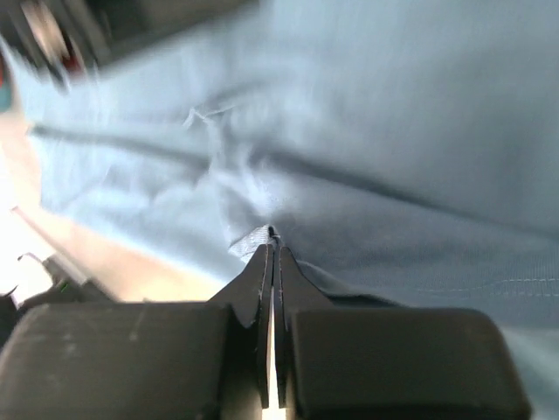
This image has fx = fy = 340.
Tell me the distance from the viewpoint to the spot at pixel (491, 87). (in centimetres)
It's about 12.3 cm away.

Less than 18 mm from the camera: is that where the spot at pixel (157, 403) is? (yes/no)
No

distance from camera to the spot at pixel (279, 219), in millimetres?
It's roughly 201 mm from the lens.

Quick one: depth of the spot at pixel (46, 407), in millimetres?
Close to 29 mm.

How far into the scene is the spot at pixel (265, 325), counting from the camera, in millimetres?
I'd estimate 67 mm.

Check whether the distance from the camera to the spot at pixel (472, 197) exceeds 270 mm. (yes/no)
No

